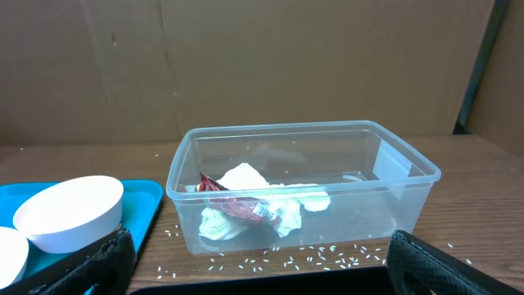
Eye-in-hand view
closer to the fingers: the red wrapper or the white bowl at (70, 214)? red wrapper
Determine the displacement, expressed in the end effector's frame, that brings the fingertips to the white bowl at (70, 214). left: 10.3 inches; down: 6.4 inches; forward: 8.5 inches
